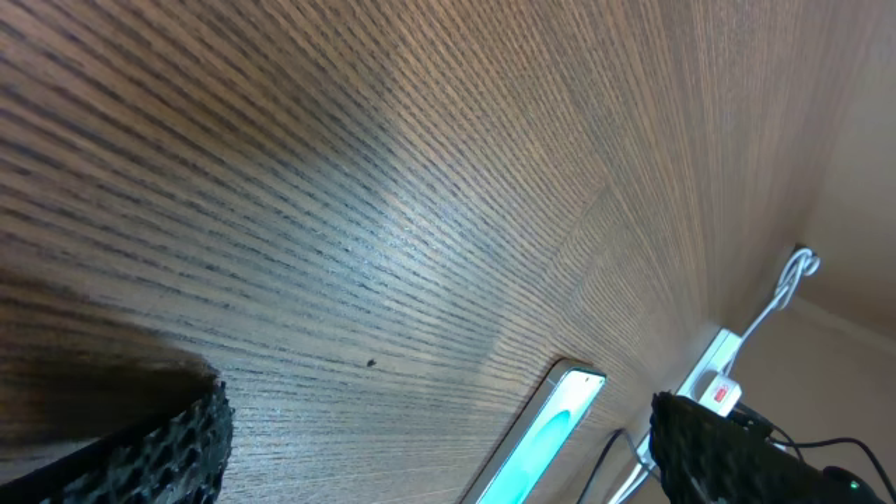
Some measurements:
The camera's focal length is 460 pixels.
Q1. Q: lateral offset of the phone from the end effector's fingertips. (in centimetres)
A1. 5.6 cm right

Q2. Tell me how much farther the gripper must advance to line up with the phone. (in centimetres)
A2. 10.5 cm

